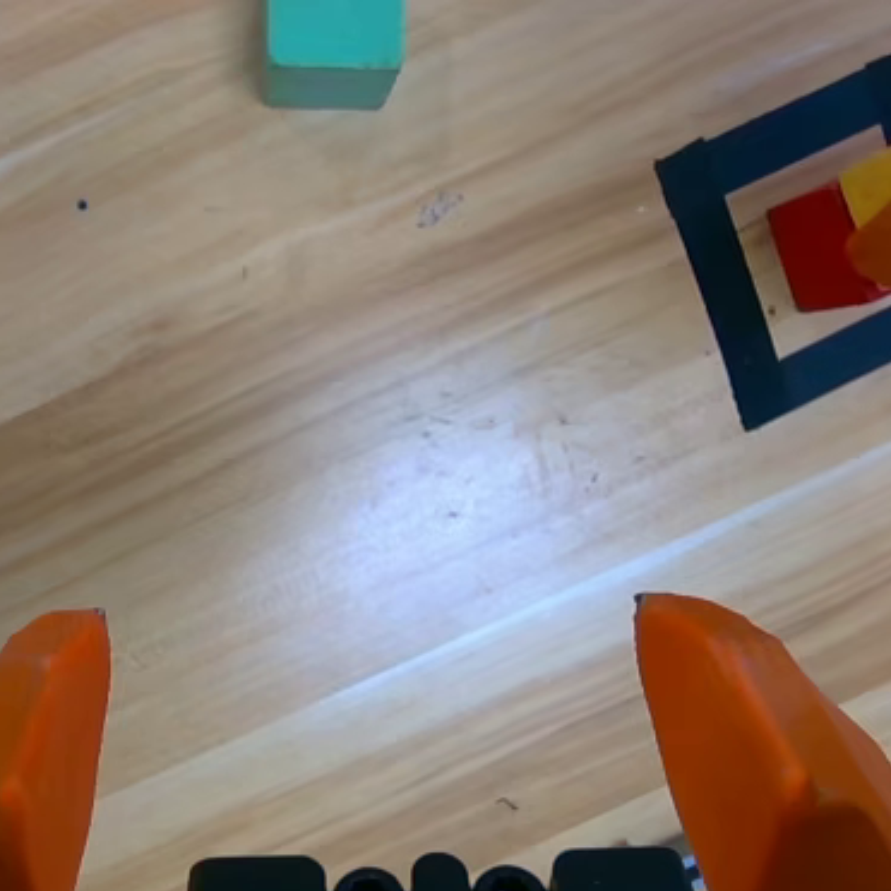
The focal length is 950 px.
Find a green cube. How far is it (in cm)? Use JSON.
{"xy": [332, 49], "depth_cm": 27.8}
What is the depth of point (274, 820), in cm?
36.4
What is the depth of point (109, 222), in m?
0.319
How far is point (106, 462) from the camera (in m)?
0.334
